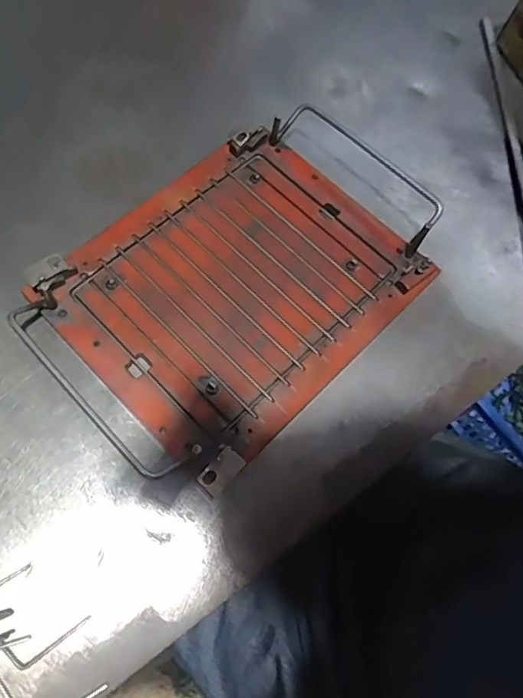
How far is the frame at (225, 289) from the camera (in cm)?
46.4
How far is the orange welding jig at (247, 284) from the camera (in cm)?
46.5
